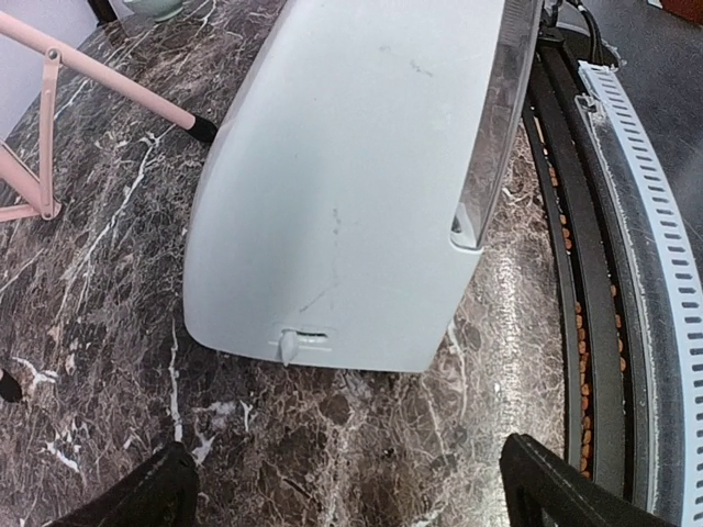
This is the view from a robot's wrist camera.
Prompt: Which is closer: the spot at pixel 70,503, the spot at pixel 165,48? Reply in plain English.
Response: The spot at pixel 70,503.

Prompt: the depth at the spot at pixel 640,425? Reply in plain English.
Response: 0.157 meters.

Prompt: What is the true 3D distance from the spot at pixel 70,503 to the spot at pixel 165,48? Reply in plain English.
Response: Approximately 0.520 meters.

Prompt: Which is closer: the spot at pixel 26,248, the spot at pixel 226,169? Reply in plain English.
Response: It's the spot at pixel 226,169.

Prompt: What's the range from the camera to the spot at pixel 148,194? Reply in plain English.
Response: Its depth is about 0.285 meters.

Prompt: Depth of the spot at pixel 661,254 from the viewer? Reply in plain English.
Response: 0.200 meters or so.

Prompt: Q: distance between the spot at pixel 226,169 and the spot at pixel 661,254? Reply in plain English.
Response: ~0.279 meters

